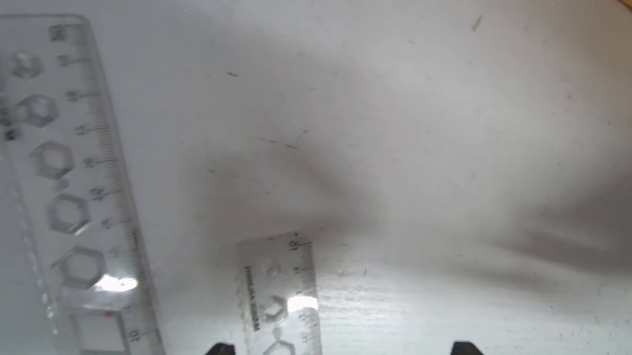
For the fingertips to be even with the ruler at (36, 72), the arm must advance 37 mm.
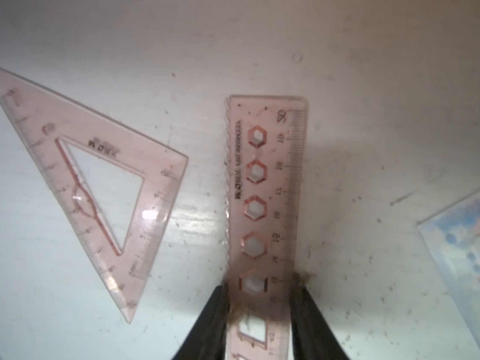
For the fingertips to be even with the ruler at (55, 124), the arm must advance 13 mm.
